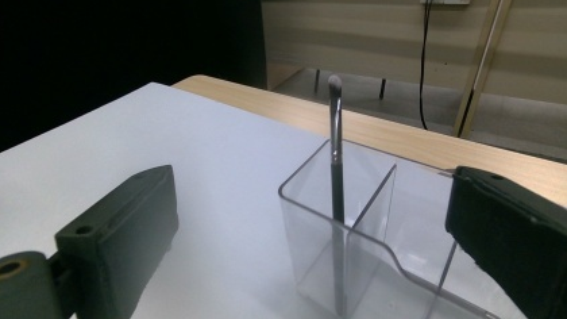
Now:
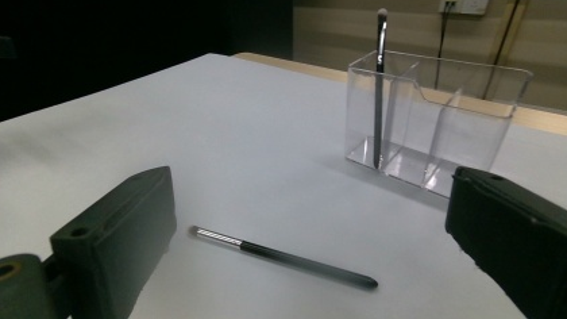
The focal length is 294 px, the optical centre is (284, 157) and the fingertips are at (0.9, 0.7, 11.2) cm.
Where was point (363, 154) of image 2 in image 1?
[320, 296]
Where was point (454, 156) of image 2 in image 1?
out of view
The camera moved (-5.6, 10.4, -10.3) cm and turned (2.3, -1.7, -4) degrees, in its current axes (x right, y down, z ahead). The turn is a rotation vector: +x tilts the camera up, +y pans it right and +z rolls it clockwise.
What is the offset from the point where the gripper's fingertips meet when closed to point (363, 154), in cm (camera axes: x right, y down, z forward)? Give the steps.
Same point in image 1: (320, 296)
Lens distortion: small
Without the rotation = (320, 296) rotated by (-2.3, 1.7, 4) degrees = (319, 314)
Shift in y = 314 - 154 = 160 px
Pixels from centre = 314 - 157 = 157 px
Depth = (focal length * move down - pixels from centre * move ahead) / shift = (294 * 10.4 - 157 * (-10.3)) / 160 = (3057.6 - (-1617.1)) / 160 = 4674.7 / 160 = 29.2 cm
Right of the camera = (x - centre x) * depth / focal length = (363 - 284) * 29.2 / 294 = 7.8 cm
Down from the camera = (y - centre y) * depth / focal length = (154 - 157) * 29.2 / 294 = -0.3 cm
From the fingertips = (right, down, depth) - fingertips = (7.8, -0.3, 29.2) - (0.9, 0.7, 11.2) = (6.9, -1.0, 18.0) cm
Would closing now pinch that exact spot? no
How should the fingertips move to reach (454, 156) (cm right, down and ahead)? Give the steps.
Same point in image 1: out of view, so can't triangulate
Estimated depth: about 23.1 cm
Right of the camera = (x - centre x) * depth / focal length = (454 - 284) * 23.1 / 294 = 13.4 cm
Down from the camera = (y - centre y) * depth / focal length = (156 - 157) * 23.1 / 294 = -0.1 cm
From the fingertips = (right, down, depth) - fingertips = (13.4, -0.1, 23.1) - (0.9, 0.7, 11.2) = (12.5, -0.8, 11.9) cm
Would closing now pinch that exact spot? no
